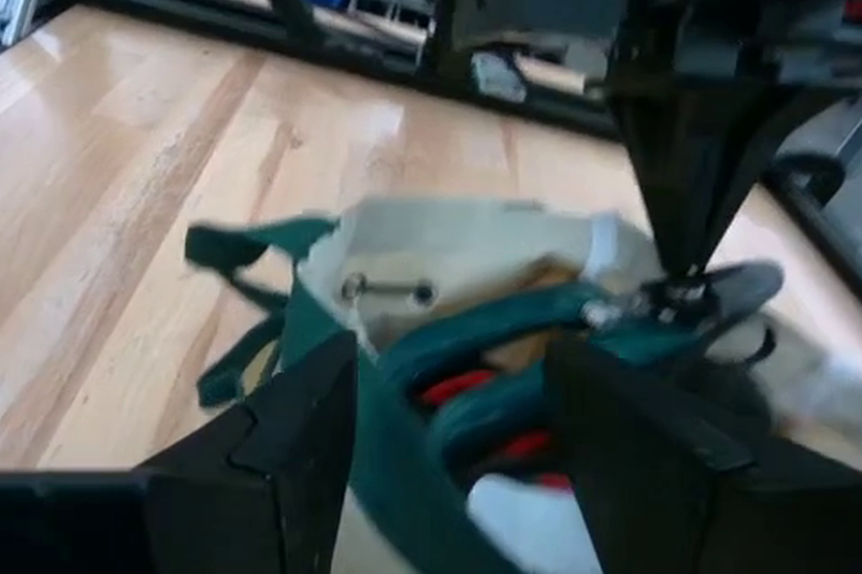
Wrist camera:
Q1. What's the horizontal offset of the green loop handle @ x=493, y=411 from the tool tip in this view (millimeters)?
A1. 14 millimetres to the right

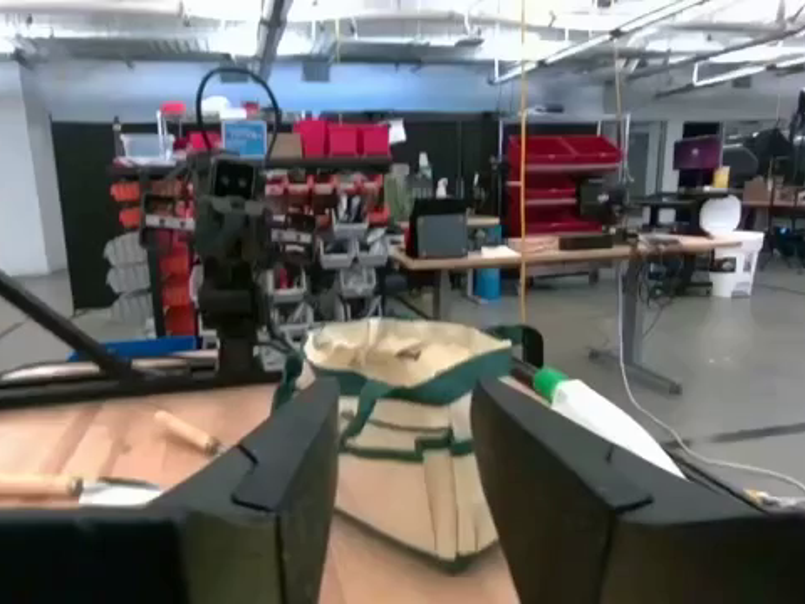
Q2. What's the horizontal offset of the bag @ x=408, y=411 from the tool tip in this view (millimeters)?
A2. 26 millimetres to the right

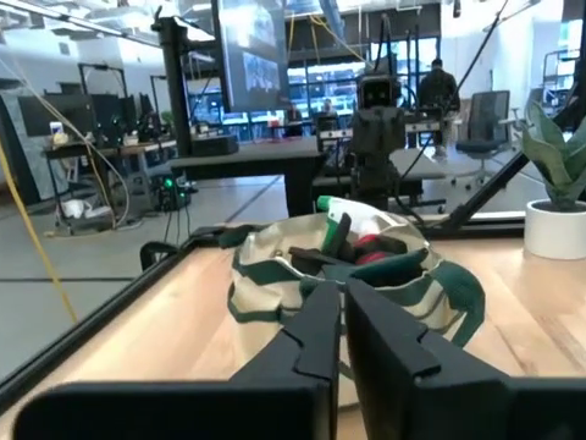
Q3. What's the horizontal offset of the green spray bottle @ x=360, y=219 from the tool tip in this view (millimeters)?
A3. 45 millimetres to the right

